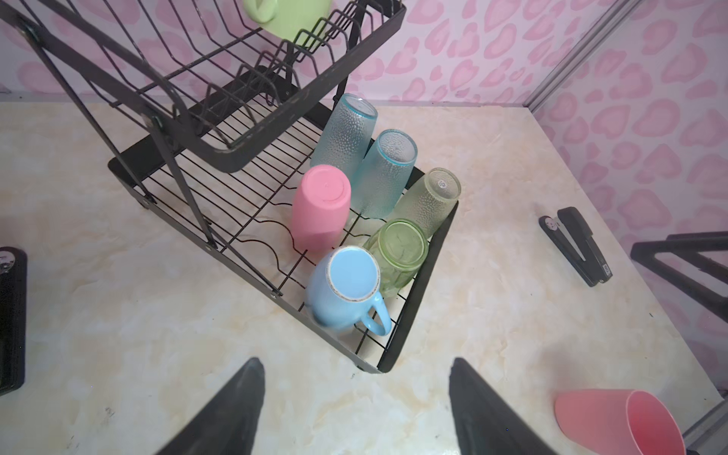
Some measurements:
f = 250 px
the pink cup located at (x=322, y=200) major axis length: 11.3 cm.
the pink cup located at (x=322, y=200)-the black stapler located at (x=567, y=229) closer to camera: The pink cup.
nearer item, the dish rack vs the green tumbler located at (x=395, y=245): The dish rack.
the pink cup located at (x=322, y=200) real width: 6.9 cm.
